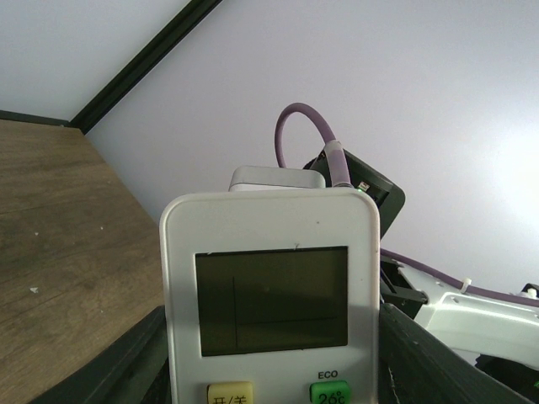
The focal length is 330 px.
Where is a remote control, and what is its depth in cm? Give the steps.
Location: (269, 295)
Endpoints: (165, 295), (378, 295)
Size in the image = 378 - 165 = 213 px
Real size ≈ 5.5 cm
Distance from the camera = focal length * real size / size in the image = 330 * 5.5 / 213 = 8.5 cm
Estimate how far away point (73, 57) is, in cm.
56.6
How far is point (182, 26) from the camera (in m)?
0.665
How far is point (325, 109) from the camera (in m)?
0.670
